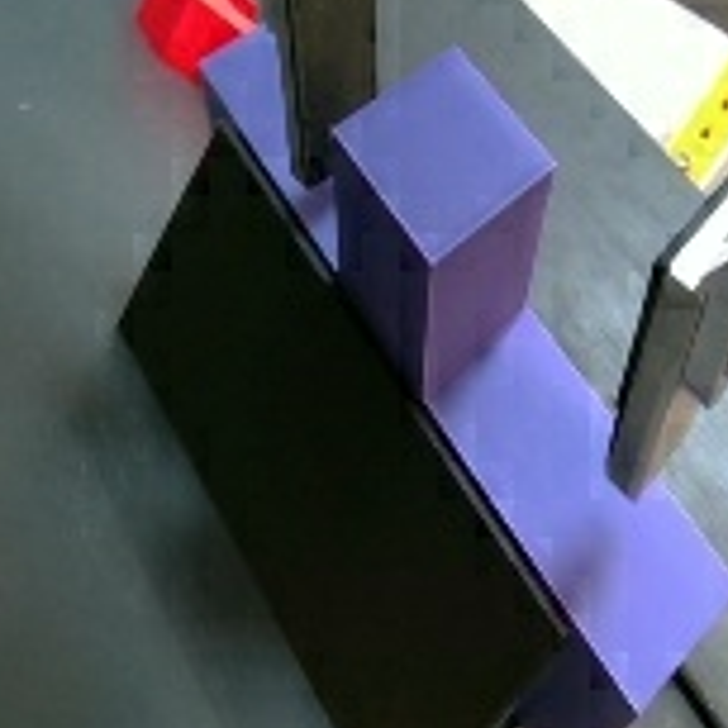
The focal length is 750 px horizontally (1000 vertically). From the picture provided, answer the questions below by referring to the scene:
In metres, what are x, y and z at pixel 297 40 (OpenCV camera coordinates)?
(-0.012, -0.045, 0.142)

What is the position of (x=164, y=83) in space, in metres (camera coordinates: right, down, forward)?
(-0.092, -0.098, 0.361)

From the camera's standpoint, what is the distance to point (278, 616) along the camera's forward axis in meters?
0.17

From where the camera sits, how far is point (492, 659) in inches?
5.51

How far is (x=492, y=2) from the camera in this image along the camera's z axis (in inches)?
20.80

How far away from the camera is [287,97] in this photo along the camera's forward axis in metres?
0.15

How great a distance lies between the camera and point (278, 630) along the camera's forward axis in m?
0.17

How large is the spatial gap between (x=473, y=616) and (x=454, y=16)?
43.8cm

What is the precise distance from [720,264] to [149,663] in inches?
4.21

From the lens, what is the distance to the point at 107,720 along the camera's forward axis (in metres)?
0.12

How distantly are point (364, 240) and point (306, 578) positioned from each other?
2.25 inches

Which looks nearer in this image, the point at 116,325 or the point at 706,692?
the point at 116,325

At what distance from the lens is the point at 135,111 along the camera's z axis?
309 millimetres

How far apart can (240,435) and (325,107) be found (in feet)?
0.20

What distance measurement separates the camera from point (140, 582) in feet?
0.48

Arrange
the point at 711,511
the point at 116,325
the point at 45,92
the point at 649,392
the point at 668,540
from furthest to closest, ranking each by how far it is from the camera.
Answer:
the point at 711,511 → the point at 45,92 → the point at 116,325 → the point at 668,540 → the point at 649,392

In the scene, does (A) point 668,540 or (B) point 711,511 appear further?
(B) point 711,511

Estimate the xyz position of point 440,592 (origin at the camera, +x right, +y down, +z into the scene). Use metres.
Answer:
(0.015, 0.034, 0.147)

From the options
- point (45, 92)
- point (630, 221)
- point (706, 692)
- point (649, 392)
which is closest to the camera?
point (649, 392)

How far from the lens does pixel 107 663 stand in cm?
12.8

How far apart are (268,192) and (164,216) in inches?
3.91

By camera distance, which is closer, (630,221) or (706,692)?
(706,692)

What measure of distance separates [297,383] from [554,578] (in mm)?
65
